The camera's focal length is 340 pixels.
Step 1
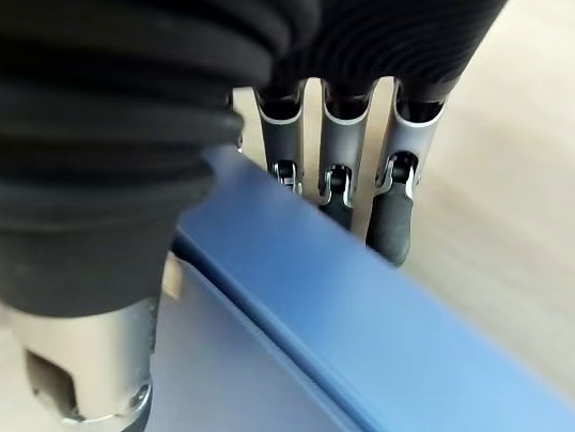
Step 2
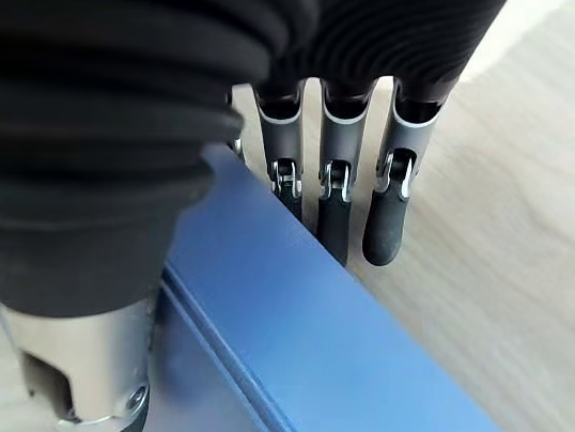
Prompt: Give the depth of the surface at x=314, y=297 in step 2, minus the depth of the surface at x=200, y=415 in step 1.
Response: -2.2 cm

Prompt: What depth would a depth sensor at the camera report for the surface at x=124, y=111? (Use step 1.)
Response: 4.4 cm

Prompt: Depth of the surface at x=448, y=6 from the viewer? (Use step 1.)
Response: 6.9 cm

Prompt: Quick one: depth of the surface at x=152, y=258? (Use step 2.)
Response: 6.3 cm

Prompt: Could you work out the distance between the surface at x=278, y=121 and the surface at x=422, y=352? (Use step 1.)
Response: 10.0 cm

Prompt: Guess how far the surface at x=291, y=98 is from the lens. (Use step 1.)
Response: 13.1 cm

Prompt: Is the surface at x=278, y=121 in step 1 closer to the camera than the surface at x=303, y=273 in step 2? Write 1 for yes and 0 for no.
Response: 0

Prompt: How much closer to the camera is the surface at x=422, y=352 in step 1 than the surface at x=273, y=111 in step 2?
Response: 5.0 cm

